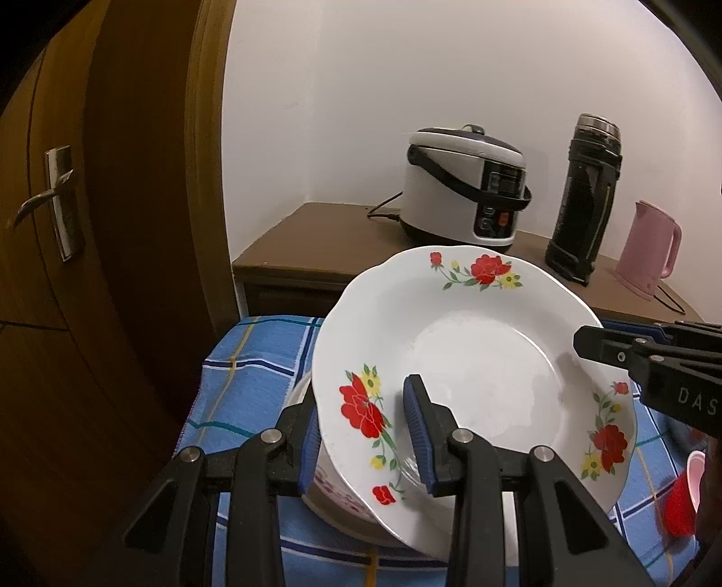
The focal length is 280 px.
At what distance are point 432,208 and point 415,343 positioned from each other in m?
0.303

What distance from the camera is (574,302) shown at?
143 millimetres

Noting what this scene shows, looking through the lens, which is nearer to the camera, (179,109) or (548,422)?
(548,422)

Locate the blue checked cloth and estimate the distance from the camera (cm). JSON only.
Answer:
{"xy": [253, 361], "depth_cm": 26.5}

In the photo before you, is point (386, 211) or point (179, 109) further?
point (386, 211)

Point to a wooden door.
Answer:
(85,228)

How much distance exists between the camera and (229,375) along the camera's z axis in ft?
0.859

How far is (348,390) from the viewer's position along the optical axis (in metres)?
0.107

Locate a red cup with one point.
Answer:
[685, 496]

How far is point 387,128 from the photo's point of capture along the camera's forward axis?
57.6 centimetres

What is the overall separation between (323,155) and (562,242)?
59.1cm

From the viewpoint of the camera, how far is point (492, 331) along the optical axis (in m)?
0.155

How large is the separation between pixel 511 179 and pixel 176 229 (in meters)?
0.455

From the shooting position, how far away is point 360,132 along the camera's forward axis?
0.587m

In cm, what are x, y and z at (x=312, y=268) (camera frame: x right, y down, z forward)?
(-6.7, -5.3, 35.5)

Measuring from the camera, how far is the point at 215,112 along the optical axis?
0.704 ft

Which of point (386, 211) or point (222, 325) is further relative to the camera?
point (386, 211)

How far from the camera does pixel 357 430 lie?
0.096m

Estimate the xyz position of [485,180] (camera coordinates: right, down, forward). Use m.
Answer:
(0.172, -0.181, 0.333)

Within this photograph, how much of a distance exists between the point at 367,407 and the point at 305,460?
4.1 cm
